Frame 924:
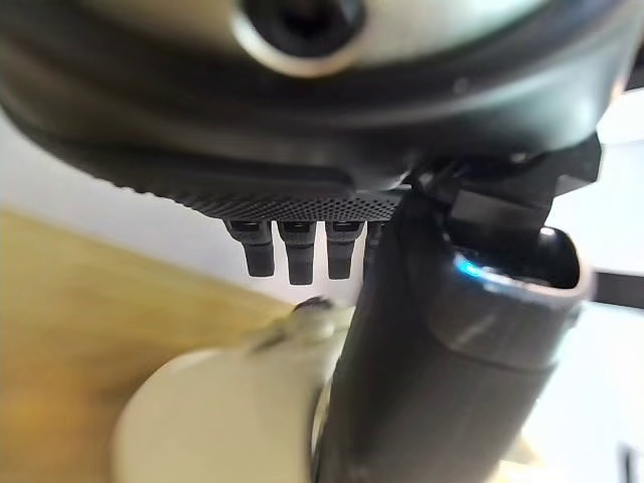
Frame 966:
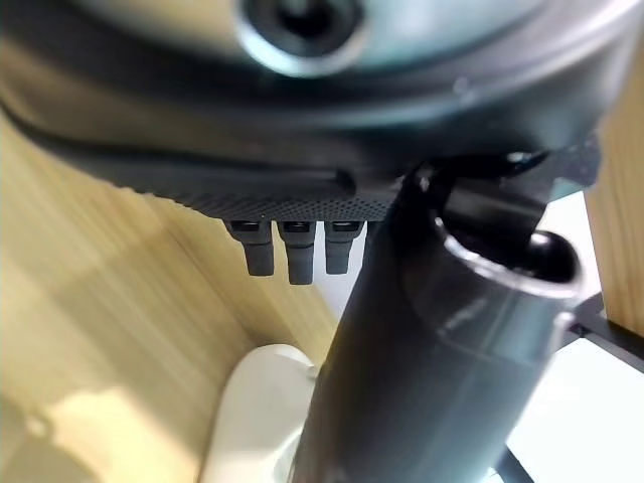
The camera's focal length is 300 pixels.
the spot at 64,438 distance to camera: 0.12 meters
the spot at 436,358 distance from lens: 0.06 meters
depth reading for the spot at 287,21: 0.05 meters
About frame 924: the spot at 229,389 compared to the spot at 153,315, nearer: the spot at 229,389
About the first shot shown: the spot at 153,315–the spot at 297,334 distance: 0.09 meters
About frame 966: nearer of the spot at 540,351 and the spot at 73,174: the spot at 540,351
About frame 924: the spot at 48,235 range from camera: 0.14 meters
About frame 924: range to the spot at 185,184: 0.06 meters
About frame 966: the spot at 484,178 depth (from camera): 0.06 meters
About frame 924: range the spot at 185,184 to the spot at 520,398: 0.08 meters
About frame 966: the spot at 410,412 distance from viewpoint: 0.07 meters
